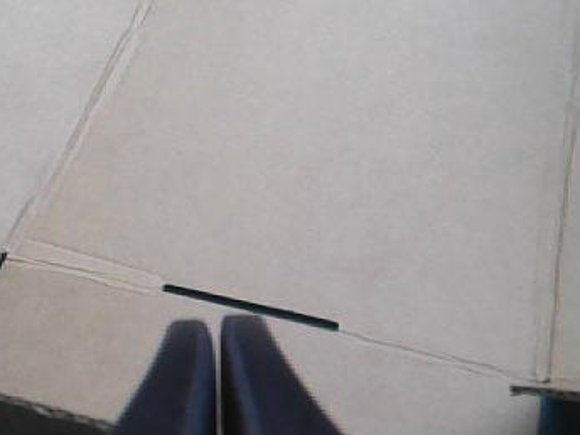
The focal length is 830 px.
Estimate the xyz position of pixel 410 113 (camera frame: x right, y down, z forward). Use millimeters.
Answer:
(44, -38, 310)

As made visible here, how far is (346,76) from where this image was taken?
0.32m

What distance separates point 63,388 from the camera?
262 mm

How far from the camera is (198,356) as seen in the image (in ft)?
0.34

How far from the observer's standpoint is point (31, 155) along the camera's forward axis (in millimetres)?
317

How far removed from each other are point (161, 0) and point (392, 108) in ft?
0.38

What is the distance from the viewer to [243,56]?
330 millimetres

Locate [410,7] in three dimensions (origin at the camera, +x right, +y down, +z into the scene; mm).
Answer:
(48, -85, 338)

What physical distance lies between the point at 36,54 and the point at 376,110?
14.6 cm

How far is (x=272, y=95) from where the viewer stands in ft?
1.05

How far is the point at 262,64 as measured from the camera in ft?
1.07

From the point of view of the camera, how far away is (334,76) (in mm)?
321

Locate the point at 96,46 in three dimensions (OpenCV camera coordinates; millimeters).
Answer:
(-81, -72, 340)

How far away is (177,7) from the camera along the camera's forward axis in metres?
0.35
